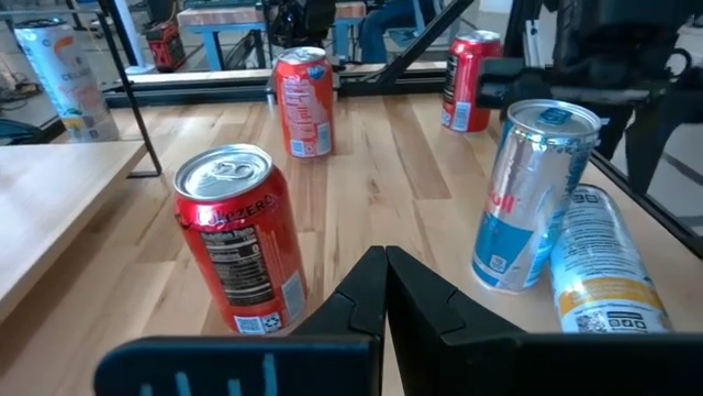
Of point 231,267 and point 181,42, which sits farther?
point 181,42

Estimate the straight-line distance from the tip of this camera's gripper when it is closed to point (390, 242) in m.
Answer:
0.219

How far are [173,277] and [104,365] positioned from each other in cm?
29.8

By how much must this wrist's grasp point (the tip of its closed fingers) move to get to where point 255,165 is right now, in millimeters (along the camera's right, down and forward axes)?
(-66, -39, 92)

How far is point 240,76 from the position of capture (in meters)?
0.686

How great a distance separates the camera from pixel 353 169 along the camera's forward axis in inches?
16.91

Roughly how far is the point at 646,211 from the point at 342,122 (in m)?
0.384

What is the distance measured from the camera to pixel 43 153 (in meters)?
0.392

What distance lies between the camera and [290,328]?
25.6 centimetres

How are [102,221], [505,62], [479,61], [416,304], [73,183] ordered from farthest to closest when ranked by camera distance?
[479,61], [102,221], [73,183], [505,62], [416,304]

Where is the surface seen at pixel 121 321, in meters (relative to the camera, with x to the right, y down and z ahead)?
(-0.176, 0.091, 0.266)

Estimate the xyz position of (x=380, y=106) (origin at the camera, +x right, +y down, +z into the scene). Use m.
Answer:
(0.044, -0.156, 0.586)

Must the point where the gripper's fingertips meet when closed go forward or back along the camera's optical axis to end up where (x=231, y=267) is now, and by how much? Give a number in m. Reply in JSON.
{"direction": "forward", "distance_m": 0.091}

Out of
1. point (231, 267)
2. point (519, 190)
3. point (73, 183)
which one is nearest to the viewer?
point (231, 267)

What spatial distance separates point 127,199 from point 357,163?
266mm

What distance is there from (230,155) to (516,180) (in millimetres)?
176

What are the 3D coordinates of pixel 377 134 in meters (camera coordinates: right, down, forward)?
(0.033, -0.093, 0.501)

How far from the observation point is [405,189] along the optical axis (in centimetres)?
39.2

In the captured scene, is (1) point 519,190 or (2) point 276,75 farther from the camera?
(2) point 276,75

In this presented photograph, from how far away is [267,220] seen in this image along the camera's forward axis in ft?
0.638

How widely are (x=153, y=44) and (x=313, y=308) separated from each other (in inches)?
160.24

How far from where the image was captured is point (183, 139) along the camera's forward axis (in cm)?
51.3

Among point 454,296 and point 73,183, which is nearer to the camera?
point 454,296

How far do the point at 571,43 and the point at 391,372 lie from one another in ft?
0.920

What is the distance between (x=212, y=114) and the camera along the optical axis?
0.580m

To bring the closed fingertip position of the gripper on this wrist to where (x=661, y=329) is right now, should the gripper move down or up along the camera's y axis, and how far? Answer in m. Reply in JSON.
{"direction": "down", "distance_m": 0.049}

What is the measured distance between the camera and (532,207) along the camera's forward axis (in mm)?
228
